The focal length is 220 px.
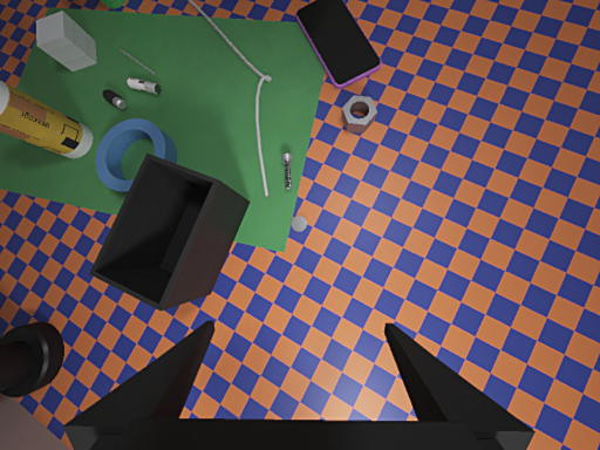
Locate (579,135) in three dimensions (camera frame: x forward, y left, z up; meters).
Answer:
(0.261, -0.335, 0.107)

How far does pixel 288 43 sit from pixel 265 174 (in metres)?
0.205

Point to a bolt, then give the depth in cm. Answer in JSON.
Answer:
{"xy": [287, 169], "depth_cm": 28.8}

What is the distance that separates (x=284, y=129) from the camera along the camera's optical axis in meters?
0.309

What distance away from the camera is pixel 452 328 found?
249mm

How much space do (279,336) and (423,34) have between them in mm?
452

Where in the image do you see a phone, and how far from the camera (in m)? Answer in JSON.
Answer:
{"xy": [338, 41], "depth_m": 0.309}

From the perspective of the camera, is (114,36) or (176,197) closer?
(176,197)

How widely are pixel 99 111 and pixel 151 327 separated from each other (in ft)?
1.150

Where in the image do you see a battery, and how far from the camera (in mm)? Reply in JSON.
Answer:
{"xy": [144, 86], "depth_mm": 332}

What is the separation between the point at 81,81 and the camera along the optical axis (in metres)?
0.366

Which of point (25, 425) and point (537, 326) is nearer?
point (537, 326)

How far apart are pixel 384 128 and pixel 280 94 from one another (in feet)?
0.514

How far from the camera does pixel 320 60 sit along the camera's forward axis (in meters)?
0.311

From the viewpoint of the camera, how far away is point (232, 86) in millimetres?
329

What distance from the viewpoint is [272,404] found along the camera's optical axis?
26.2 cm

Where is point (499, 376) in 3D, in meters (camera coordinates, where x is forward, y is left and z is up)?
(0.238, -0.218, -0.166)

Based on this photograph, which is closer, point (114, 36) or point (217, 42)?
point (217, 42)

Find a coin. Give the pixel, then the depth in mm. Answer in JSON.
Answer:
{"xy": [299, 223], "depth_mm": 286}

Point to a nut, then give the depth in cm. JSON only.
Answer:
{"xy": [361, 107], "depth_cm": 29.0}

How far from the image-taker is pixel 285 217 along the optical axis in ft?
0.955

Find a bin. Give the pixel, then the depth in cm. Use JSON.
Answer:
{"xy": [164, 233], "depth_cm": 28.6}

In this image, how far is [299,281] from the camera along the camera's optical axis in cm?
27.8
